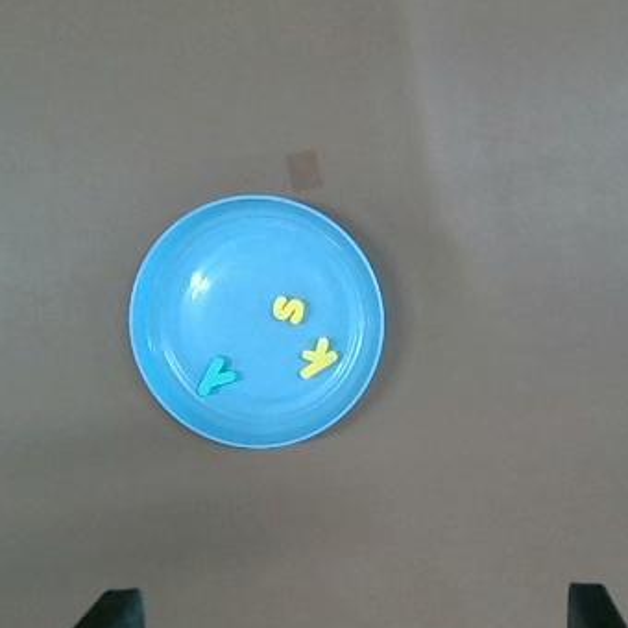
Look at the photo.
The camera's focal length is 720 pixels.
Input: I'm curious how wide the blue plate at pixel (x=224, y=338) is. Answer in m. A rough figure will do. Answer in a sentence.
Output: The blue plate at pixel (x=224, y=338) has a width of 0.20m.
